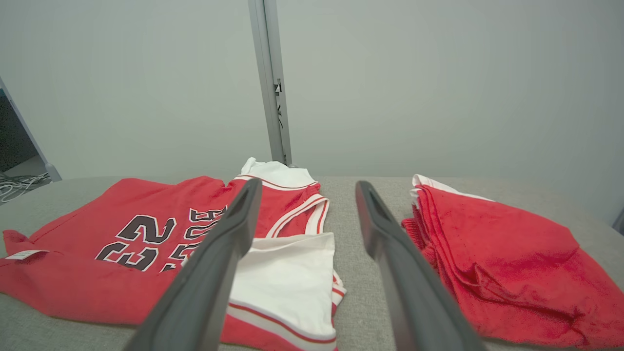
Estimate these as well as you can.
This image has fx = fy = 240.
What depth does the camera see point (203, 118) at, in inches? 29.2 inches
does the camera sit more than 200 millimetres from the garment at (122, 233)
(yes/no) Yes
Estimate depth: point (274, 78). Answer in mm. 658 millimetres
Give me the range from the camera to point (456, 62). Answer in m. 0.557 metres
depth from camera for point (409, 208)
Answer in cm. 33.6 centimetres
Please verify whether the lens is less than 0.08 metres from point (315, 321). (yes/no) No
